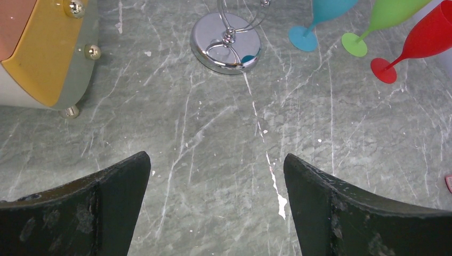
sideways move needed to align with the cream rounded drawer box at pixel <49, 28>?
0.176 metres to the left

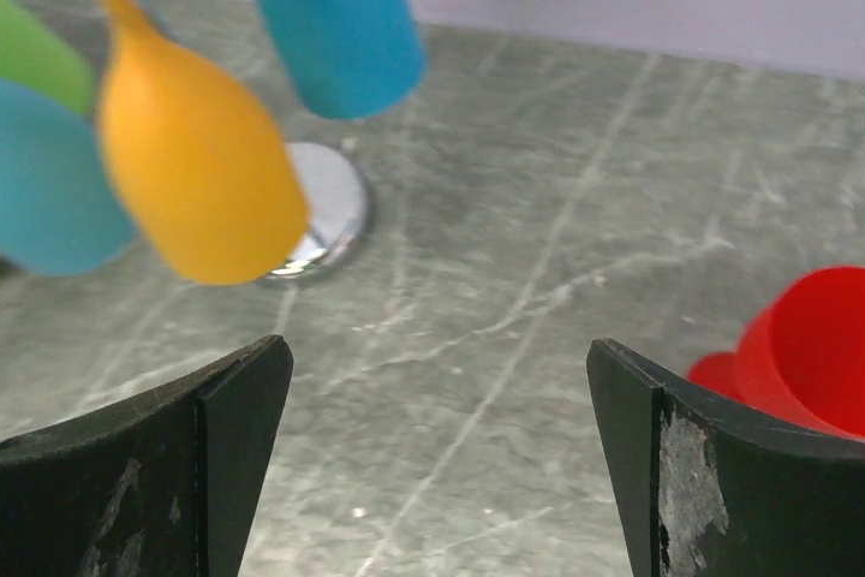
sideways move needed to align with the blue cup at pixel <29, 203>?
0.197 metres to the left

